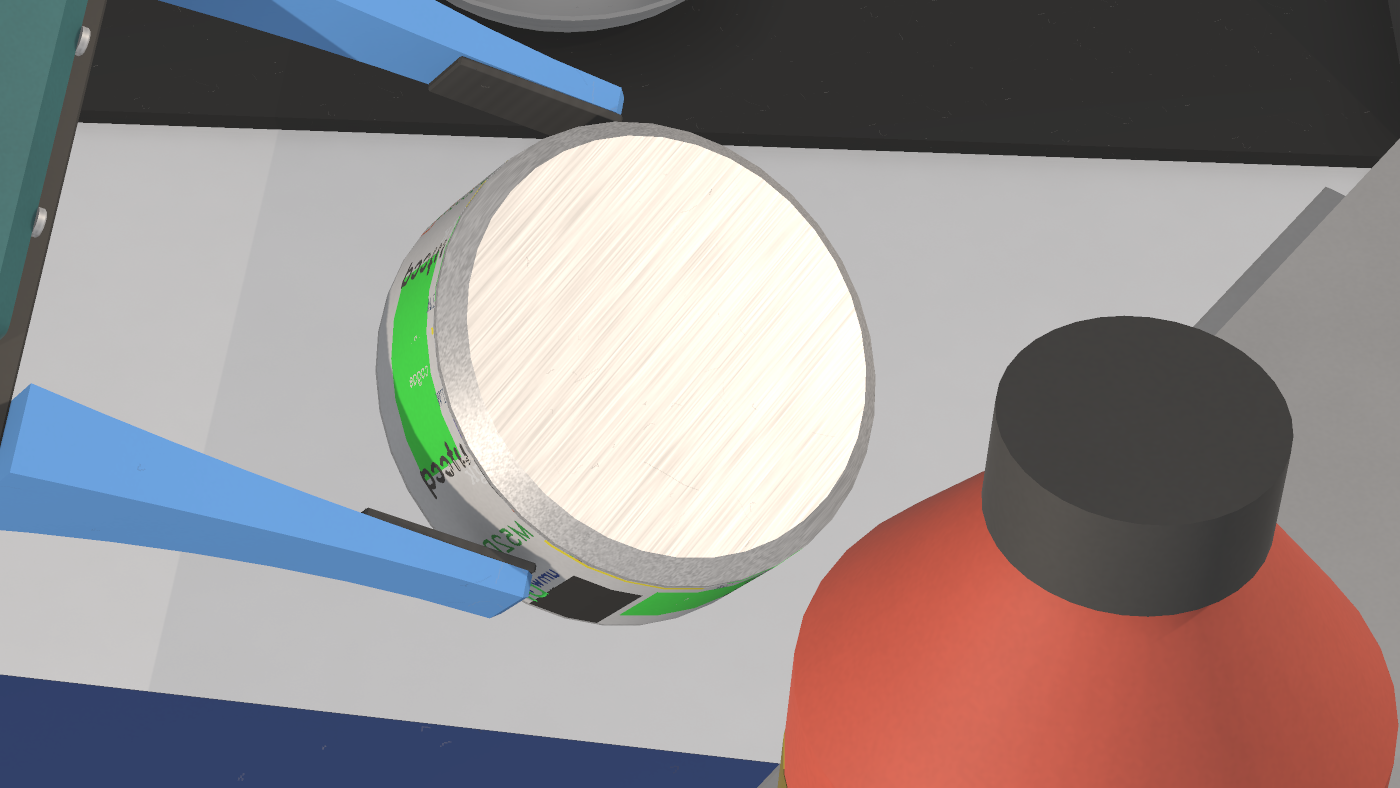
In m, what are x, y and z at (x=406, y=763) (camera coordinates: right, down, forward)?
(-0.062, 0.078, 1.076)

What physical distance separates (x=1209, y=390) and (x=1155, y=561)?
0.069 feet

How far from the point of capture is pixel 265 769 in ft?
3.519

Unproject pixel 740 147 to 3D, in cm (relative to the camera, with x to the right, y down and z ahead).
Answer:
(1.8, -10.7, 222.8)

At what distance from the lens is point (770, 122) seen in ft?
7.317

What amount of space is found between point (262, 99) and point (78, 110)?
4.461 feet

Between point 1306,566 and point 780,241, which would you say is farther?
point 780,241

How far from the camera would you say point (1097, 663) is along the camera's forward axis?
513mm

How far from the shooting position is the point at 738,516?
0.885 meters

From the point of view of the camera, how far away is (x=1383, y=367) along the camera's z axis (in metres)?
0.712

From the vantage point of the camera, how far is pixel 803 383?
2.948 ft

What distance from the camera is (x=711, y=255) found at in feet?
2.946

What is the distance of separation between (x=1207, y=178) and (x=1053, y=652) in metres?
1.734

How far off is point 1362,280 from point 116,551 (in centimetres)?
134.5

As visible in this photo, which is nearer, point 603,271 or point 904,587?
point 904,587

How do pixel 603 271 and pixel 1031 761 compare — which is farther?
pixel 603 271

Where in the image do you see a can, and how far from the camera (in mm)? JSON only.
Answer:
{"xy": [627, 372], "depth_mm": 883}

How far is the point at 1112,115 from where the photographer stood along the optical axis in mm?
2249
